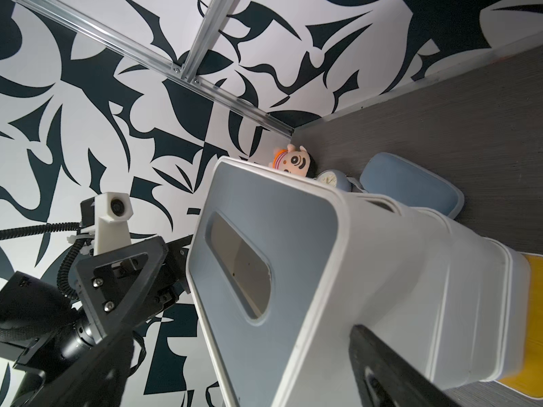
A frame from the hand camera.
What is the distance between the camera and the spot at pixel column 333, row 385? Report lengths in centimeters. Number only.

9.9

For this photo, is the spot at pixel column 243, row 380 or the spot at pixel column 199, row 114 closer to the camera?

spot at pixel column 243, row 380

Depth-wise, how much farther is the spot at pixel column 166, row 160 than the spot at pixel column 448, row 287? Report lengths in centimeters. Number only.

47.6

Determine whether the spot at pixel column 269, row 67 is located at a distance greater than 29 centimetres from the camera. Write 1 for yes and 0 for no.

1

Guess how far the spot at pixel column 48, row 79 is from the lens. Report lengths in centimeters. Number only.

48.6

